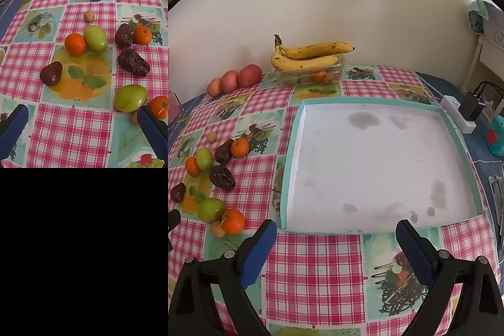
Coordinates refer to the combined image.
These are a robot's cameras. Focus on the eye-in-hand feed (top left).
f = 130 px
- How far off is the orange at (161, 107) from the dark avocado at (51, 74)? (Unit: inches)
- ~6.8 in.
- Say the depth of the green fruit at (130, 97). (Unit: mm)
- ~161 mm.
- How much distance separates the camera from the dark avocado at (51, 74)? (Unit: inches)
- ~8.0 in.
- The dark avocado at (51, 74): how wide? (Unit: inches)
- ~1.7 in.
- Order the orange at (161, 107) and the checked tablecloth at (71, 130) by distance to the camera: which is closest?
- The orange.
